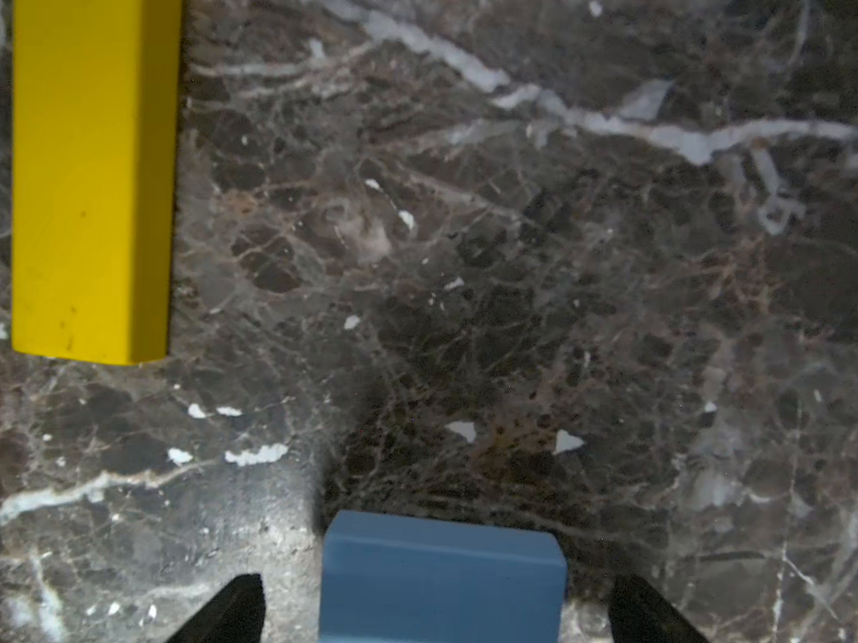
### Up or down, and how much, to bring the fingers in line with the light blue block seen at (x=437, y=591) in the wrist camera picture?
Down 0.3 centimeters.

